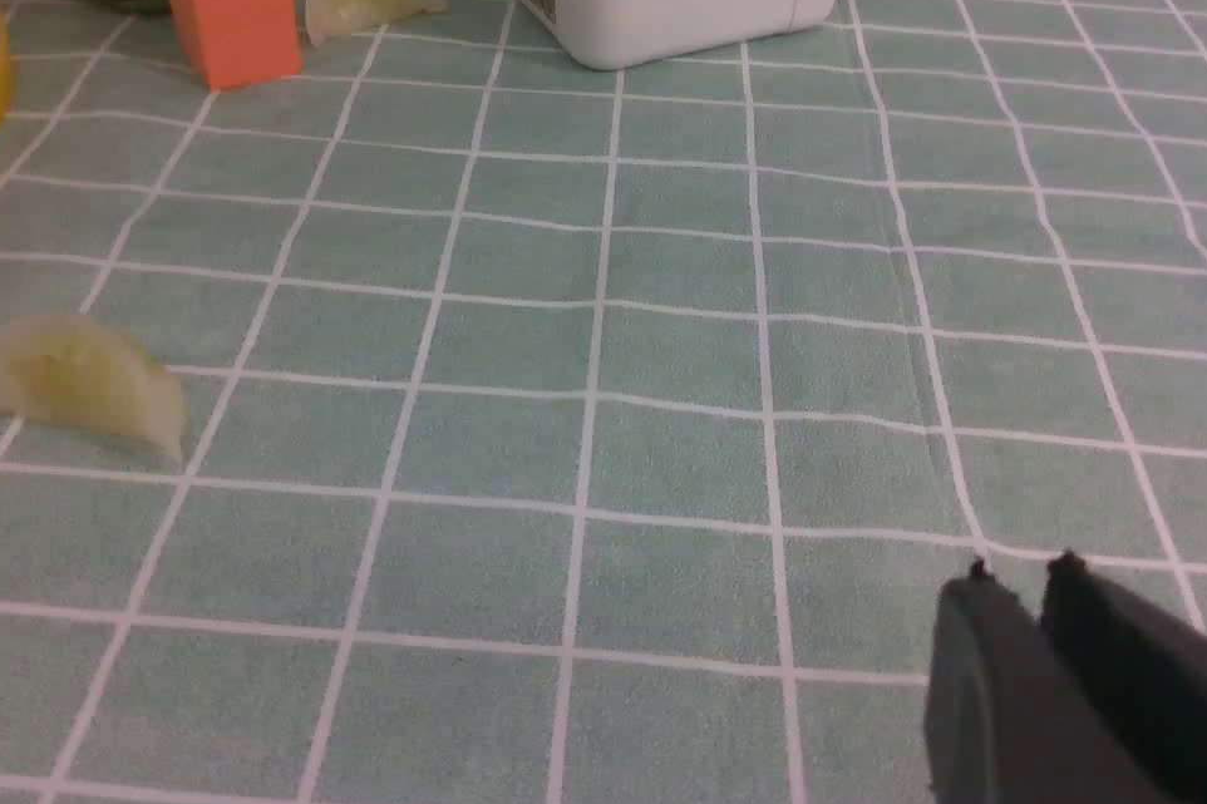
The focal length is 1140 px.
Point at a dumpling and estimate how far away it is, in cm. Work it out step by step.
Pixel: (70, 379)
Edge pixels: (66, 426), (89, 317)
Apparent size = sqrt((89 - 66)**2 + (426 - 317)**2) = 111 px
Physical size ~ 3.0 cm
Depth = focal length * physical size / apparent size = 1140 * 3.0 / 111 = 30.8 cm
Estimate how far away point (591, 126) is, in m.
0.418
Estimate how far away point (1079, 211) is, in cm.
39.1
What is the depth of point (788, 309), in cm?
34.6
